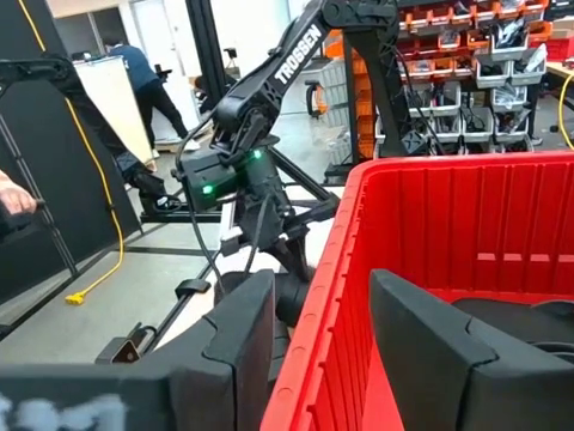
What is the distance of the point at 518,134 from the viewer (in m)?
2.111

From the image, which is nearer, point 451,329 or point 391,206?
point 451,329

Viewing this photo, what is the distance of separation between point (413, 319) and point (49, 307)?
253.6cm

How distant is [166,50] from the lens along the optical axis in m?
4.139

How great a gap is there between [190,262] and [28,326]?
910mm

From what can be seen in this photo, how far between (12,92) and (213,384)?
254.9 cm

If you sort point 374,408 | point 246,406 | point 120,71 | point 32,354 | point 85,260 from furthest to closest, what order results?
point 120,71
point 85,260
point 32,354
point 374,408
point 246,406

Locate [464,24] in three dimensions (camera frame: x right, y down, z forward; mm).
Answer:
(895, -961, 1942)

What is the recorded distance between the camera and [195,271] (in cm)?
223.6

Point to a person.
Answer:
(12, 195)

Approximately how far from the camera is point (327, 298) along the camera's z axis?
27.4 cm

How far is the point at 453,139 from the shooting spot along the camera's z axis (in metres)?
2.206

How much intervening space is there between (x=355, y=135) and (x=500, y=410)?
2.767m

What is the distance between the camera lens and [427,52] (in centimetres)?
208.5

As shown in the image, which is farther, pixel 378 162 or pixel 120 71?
pixel 120 71

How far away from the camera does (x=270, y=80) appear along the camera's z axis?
512 mm

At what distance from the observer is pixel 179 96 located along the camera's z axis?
12.746ft

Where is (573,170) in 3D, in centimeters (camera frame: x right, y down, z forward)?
(33.0, -5.2, 44.4)
